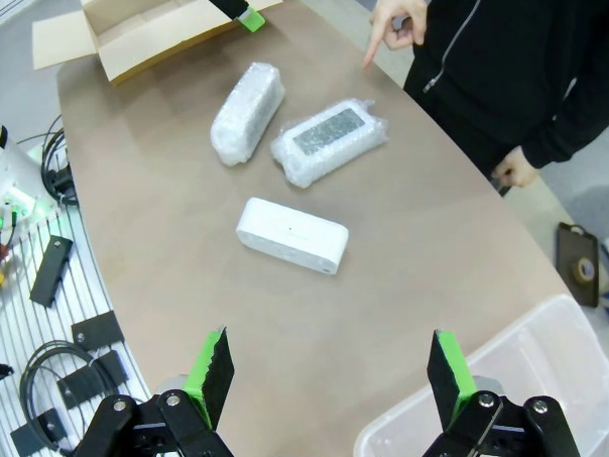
which one is more distant the unwrapped clock near (292, 235) or the open cardboard box near (140, 18)
Answer in a sentence. That would be the open cardboard box.
which one is more distant the point at (249, 313) or the point at (215, 74)
Answer in a sentence. That would be the point at (215, 74).
which one is more distant the point at (571, 264) or the point at (65, 453)
Answer in a sentence. That would be the point at (571, 264).
Camera distance of the point at (24, 414)? I need it in mm. Tell me briefly. About 492 millimeters.
I'm trying to figure out if the point at (149, 69) or the point at (323, 329) is closer to the camera. Which? Tell me briefly. the point at (323, 329)
